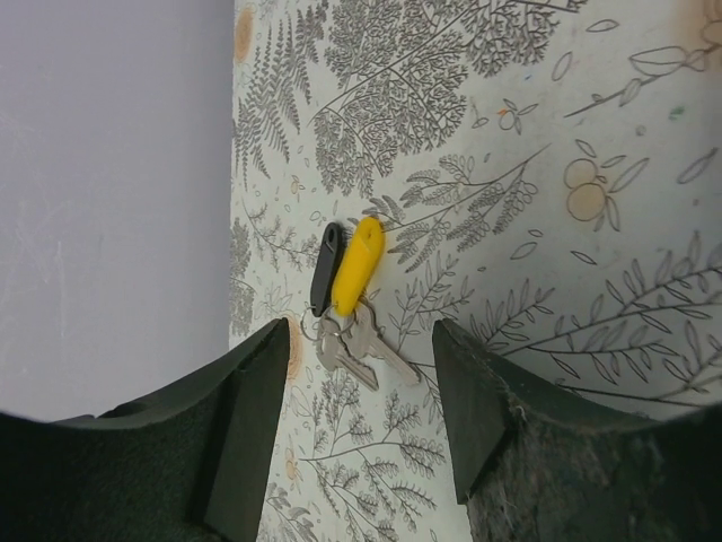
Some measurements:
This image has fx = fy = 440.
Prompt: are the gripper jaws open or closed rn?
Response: They're open, with a clear gap between the two fingers.

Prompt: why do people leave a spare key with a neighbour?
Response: So they can still get in if they lose their own key or lock themselves out.

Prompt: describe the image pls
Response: A wrist camera view of two dark gripper fingers over a white surface with a leaf and plant pattern, where a couple of metal keys lie with a yellow and a black tag.

Prompt: how far away is the yellow-headed key tag @ [359, 265] from the camera in this shot
[centimeters] Return JSON.
Response: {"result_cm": 18.9}

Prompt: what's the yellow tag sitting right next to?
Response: It's next to a black tag of a similar shape, with the keys just below them.

